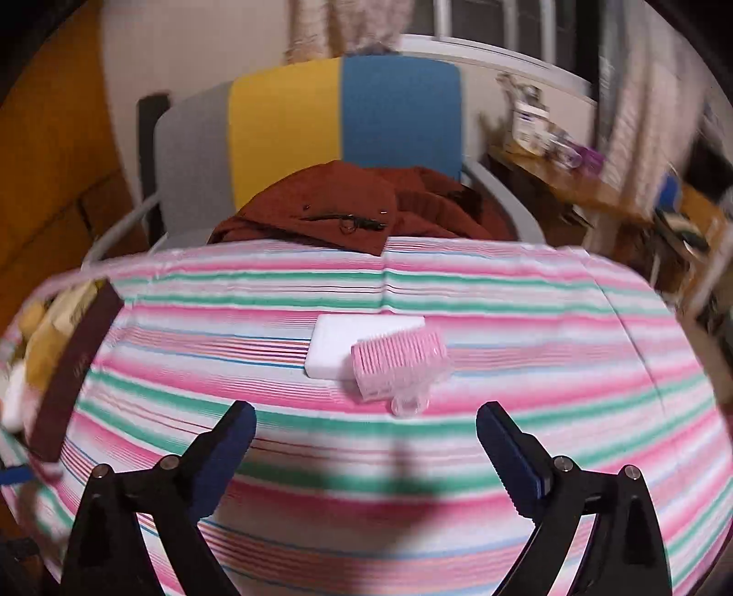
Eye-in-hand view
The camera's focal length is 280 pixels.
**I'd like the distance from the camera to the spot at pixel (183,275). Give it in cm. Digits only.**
35.0

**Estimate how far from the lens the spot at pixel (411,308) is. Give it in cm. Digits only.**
29.0

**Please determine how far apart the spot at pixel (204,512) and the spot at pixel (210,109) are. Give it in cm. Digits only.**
109.4

